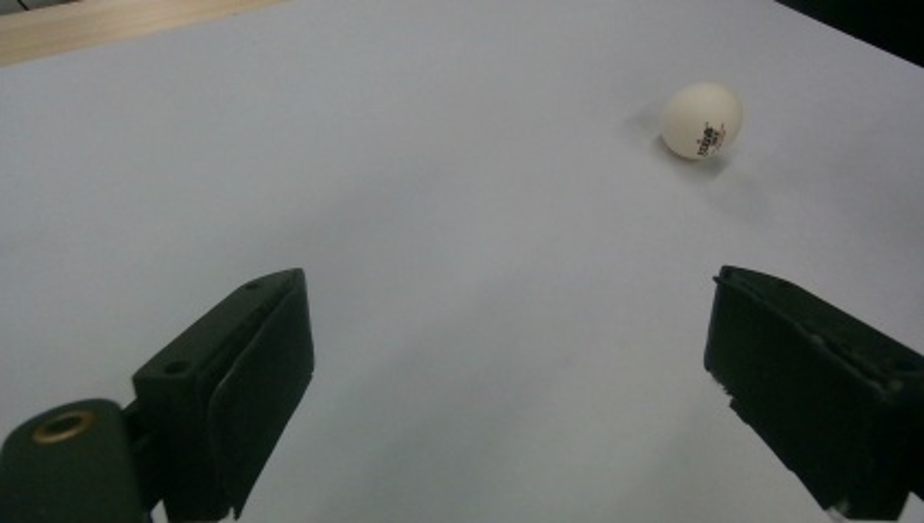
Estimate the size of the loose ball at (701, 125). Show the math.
Real size ~ 3.8 cm
Edge pixels: (701, 83), (701, 157)
Apparent size = 157 - 83 = 74 px
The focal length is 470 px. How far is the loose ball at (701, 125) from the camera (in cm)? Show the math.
Depth = focal length * real size / apparent size = 470 * 3.8 / 74 = 24.1 cm
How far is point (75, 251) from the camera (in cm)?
19.0
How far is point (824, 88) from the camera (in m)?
0.331
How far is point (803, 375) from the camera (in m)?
0.063
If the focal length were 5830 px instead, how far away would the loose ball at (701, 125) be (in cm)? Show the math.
Depth = focal length * real size / apparent size = 5830 * 3.8 / 74 = 299.4 cm
